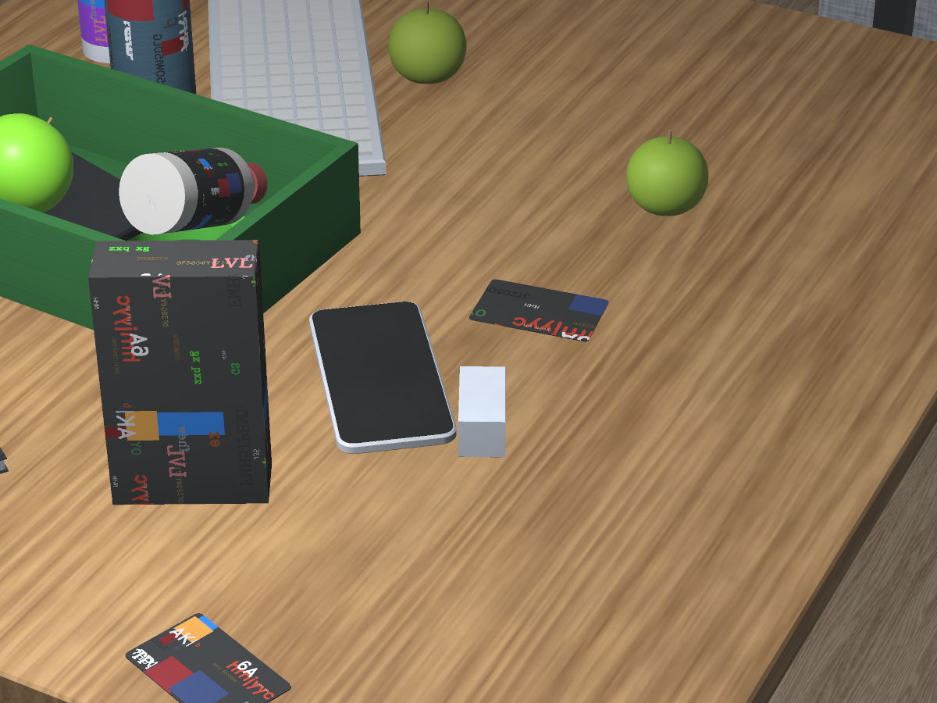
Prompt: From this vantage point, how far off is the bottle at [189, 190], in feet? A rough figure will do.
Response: Roughly 5 ft.

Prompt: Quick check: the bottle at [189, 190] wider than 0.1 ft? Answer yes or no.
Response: Yes

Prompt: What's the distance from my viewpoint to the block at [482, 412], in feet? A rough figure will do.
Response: Approximately 5 ft.

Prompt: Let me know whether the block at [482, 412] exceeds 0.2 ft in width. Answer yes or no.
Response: No

